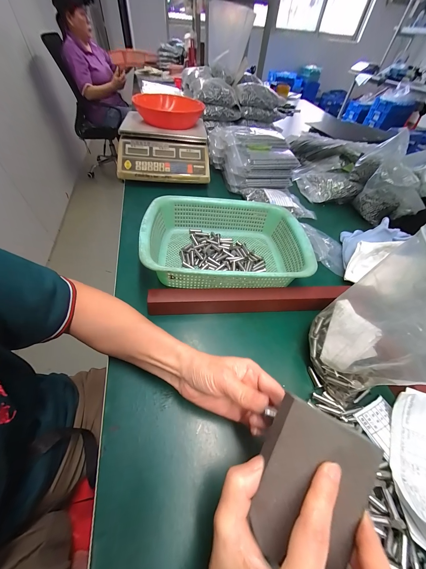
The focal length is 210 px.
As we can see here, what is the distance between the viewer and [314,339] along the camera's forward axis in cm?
29.9

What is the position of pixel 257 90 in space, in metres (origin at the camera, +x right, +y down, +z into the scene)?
(0.171, -0.740, 0.791)

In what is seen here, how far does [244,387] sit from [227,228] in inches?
14.47

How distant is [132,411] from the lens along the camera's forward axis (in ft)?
0.821

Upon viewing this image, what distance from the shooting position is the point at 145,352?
25.1 cm

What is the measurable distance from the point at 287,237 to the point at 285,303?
0.155 m

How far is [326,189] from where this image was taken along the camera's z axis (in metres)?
0.617

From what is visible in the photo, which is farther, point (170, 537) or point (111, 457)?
point (111, 457)

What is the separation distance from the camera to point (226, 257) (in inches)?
16.75

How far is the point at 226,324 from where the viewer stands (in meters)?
0.342

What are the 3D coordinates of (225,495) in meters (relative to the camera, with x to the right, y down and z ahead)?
(0.009, 0.150, 0.147)

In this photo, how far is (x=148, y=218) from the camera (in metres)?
0.368

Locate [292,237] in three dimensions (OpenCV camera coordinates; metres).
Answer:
(0.160, -0.095, 0.417)

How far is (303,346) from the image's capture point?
0.338m

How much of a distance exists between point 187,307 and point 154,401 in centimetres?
13.6

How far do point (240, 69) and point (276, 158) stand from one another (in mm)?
546

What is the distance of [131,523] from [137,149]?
0.715 m

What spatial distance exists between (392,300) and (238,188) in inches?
20.14

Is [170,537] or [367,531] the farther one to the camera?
[170,537]

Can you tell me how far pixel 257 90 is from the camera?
31.24 inches

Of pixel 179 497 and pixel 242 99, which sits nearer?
pixel 179 497

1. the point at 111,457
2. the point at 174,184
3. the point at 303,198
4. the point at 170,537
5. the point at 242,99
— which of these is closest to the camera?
the point at 170,537

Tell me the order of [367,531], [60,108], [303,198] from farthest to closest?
[60,108] > [303,198] > [367,531]
